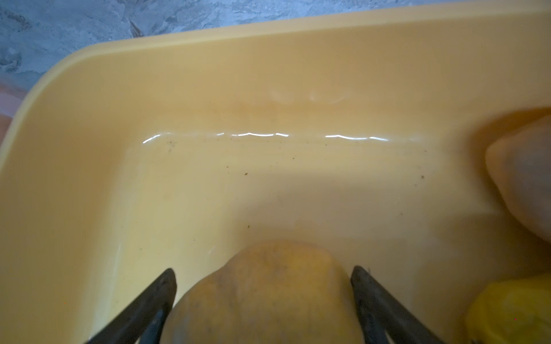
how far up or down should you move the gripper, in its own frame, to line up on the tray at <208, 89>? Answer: It's 75 mm up.
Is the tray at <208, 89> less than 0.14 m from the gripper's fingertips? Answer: yes
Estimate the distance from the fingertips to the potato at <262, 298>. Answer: About 24 mm from the potato at <262, 298>.
